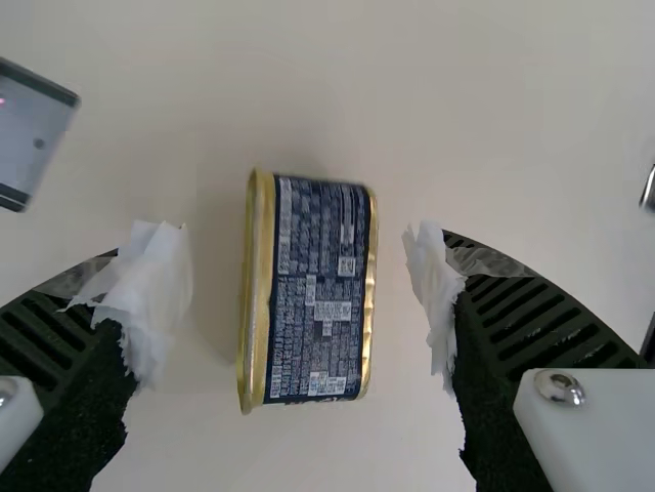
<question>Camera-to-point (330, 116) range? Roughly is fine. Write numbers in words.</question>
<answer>One hundred ninety-nine millimetres</answer>
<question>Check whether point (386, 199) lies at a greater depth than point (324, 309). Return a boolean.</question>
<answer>True</answer>
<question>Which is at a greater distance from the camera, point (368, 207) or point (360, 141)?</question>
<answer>Point (360, 141)</answer>
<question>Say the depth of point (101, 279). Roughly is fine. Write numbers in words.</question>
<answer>Ninety-nine millimetres</answer>
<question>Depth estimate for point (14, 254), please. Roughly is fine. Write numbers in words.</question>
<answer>One hundred sixty-six millimetres</answer>
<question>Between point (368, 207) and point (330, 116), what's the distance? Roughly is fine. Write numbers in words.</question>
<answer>Seventy-two millimetres</answer>
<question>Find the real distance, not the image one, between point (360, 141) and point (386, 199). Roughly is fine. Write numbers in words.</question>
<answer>Thirty-two millimetres</answer>
